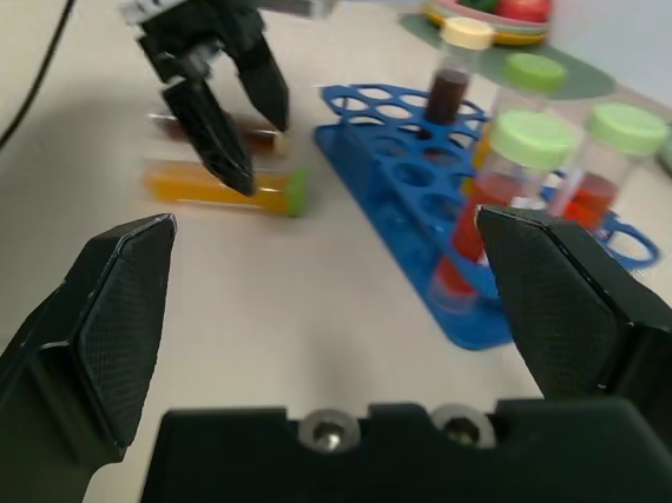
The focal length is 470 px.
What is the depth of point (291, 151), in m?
0.377
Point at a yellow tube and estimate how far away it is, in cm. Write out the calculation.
Position in the image: (172, 181)
Edge pixels: (143, 181), (305, 193)
Size in pixels = √((305 − 143)² + (193 − 181)²) = 162 px
Physical size ≈ 10.5 cm
Distance from the camera = focal length × physical size ÷ size in pixels = 470 × 10.5 ÷ 162 = 30.5 cm
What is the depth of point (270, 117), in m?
0.329
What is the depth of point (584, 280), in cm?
7.0
